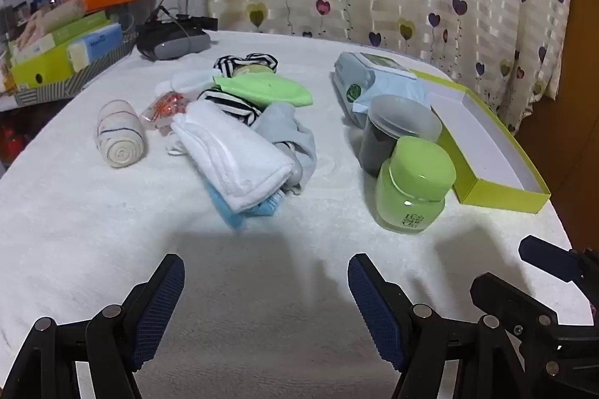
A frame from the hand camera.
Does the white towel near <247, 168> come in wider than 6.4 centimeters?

No

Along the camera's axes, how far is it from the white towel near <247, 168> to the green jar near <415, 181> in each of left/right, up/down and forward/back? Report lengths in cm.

right 10.6, down 0.8, back 0.8

